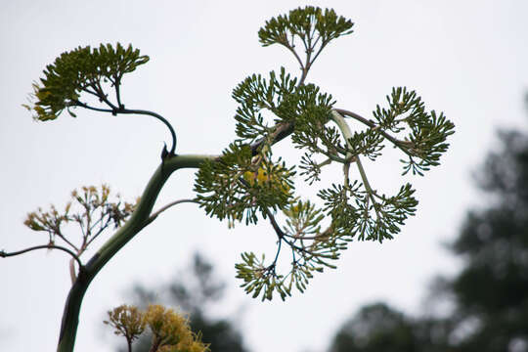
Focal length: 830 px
Seen from the camera, the curved stem at pixel x=374, y=126 lies at a depth of 7.5 ft.
The scene depth at pixel x=78, y=56 is 7.4 ft.
In this image, the depth of the pale green stem segment at pixel x=348, y=155 is roughly 7.4 ft.
Pixel x=267, y=282 sits 7.6 ft from the camera.
Pixel x=271, y=34 appears at a camera distance of 8.8 ft.
Along the camera's viewing axis, pixel x=329, y=242 is 7.4 ft out.
